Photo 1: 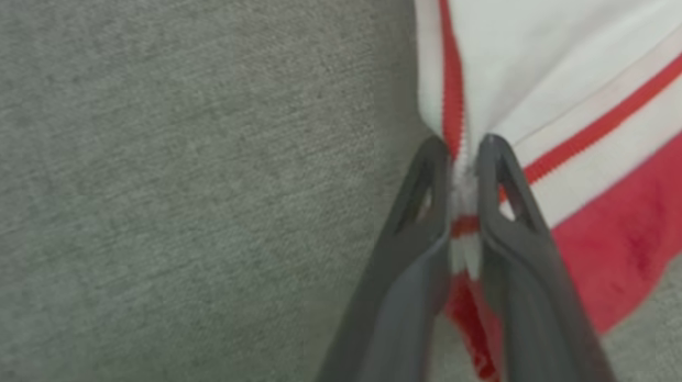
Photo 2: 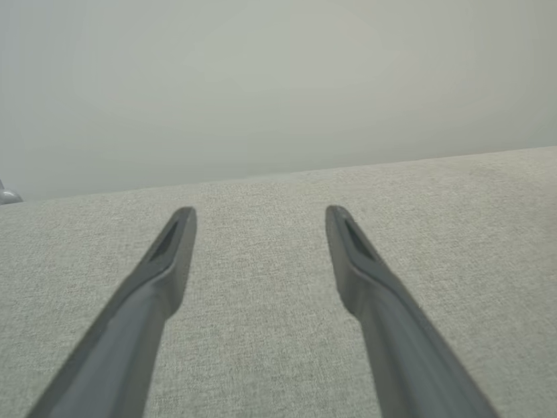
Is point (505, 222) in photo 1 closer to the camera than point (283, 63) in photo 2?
Yes.
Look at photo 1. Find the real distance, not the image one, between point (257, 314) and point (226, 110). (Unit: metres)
0.046m.
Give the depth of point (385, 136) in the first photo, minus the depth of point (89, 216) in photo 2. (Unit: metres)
-0.177m.
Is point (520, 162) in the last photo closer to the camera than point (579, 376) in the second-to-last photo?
No.
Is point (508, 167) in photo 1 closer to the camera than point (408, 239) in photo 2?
Yes.
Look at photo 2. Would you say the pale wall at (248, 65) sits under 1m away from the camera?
Yes.
